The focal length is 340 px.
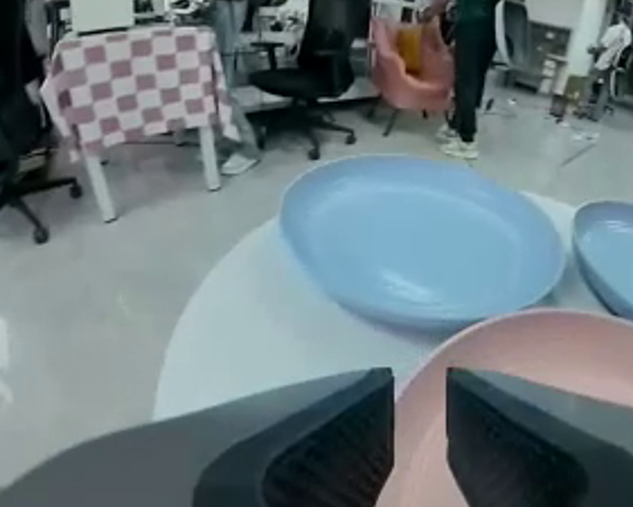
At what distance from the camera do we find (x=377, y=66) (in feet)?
7.569

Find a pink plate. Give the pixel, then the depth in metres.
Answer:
(589,377), 0.174 metres

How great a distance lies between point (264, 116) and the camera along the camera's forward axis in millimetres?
2362

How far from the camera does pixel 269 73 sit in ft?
6.348

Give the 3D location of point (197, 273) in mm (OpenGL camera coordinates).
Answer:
(-424, -75, -1247)

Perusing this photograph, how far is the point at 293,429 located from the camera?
0.272ft

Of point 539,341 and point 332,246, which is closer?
point 539,341

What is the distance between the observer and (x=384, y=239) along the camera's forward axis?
0.986 feet

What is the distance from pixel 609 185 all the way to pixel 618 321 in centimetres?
254.3

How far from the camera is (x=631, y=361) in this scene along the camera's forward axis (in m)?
0.158

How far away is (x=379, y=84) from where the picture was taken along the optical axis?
236.6 cm

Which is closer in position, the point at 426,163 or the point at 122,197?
the point at 426,163

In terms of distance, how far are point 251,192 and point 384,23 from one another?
1856mm

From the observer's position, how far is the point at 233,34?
1443mm

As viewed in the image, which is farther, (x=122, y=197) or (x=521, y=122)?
(x=521, y=122)

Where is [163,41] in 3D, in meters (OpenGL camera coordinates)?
(-0.639, 0.784, -1.185)

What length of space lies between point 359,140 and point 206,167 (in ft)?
3.529

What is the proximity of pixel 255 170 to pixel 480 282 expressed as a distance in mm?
1734
